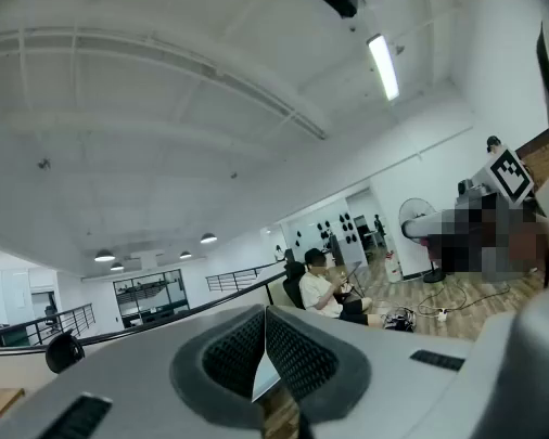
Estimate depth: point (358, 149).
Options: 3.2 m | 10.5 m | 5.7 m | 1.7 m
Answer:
3.2 m
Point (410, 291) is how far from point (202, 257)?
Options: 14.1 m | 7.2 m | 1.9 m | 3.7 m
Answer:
7.2 m
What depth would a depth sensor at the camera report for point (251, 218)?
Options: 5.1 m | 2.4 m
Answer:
5.1 m
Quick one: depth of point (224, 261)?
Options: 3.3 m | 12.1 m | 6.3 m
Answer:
6.3 m
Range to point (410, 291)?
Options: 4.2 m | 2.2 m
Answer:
2.2 m
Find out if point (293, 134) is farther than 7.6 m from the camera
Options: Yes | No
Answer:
No
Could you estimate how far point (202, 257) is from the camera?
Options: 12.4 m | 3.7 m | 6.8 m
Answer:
6.8 m
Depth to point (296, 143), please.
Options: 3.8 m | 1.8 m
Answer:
3.8 m
